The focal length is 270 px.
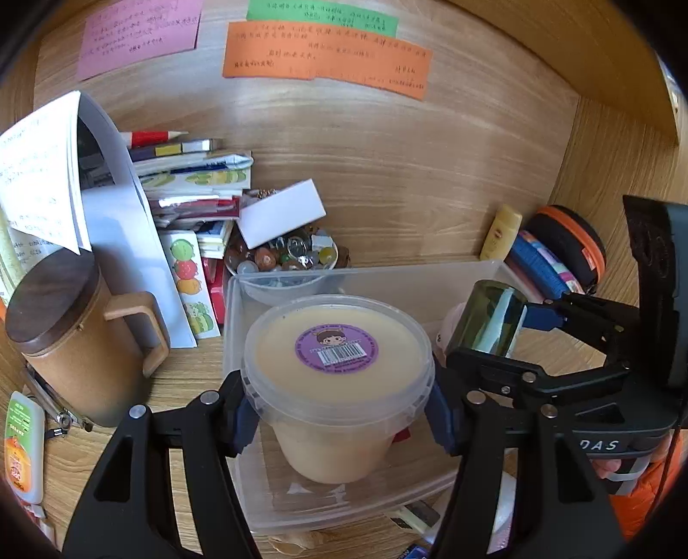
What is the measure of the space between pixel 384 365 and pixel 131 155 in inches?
9.43

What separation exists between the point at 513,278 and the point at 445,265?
7.9 cm

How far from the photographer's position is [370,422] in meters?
0.07

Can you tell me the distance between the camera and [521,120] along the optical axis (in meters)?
0.27

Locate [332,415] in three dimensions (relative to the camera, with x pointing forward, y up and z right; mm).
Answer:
(65, -37, -3)

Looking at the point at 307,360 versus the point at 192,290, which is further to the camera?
the point at 192,290

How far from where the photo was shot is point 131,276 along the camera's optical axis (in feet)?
0.47

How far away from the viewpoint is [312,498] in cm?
12.8

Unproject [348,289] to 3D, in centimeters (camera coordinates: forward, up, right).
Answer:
(20.9, -0.9, 0.4)

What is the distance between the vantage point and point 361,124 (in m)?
0.24

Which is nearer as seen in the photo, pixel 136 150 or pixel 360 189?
pixel 136 150

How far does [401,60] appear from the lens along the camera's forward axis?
0.653 feet

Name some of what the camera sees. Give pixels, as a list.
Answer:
- clear rectangular plastic storage bin (387, 280)

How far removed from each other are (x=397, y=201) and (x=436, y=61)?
18.2 cm

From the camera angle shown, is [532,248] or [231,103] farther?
[532,248]

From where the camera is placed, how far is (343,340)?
9.2 cm

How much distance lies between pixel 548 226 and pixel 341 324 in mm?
408

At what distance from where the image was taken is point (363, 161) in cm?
26.9
